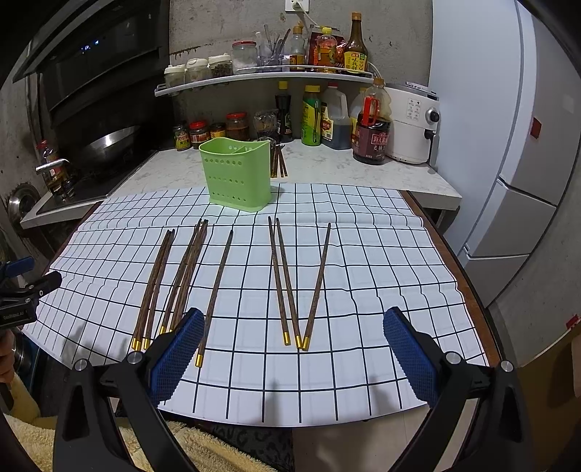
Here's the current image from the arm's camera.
Tell me the distance between the point at (379, 252) and the point at (166, 313). In centimeters, please. Number only. 36.0
From where this photo was taken, how far away is the point at (121, 341), in centimeters? Number only. 23.4
Tell me how far into the scene the point at (111, 309) sits, measured from the camera. In centimeters, please. Number only. 26.8
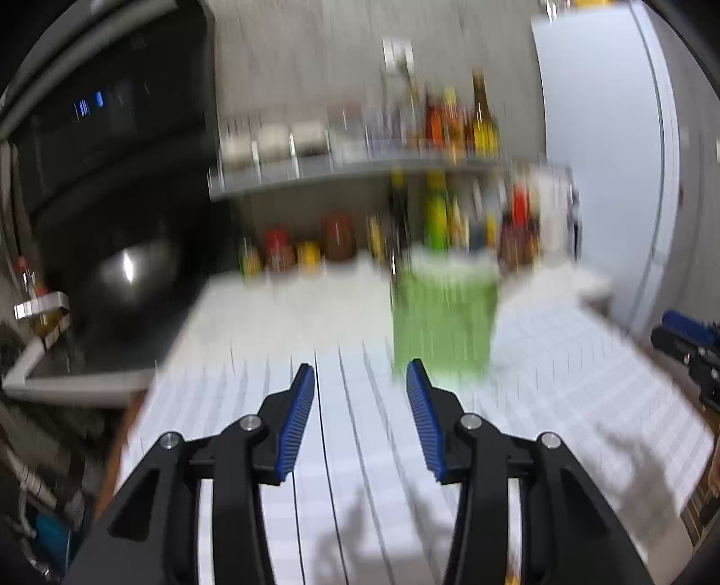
Tell me the distance between the point at (330, 425) and the point at (479, 313). In centimeters, please. Number only. 23.3
From where this photo was taken, how far away is the point at (479, 313), in centimeters? Number only. 31.8
Tell me how far into the scene the point at (342, 357) sits, measured from the camera. In centimeters, please. Number only. 44.3
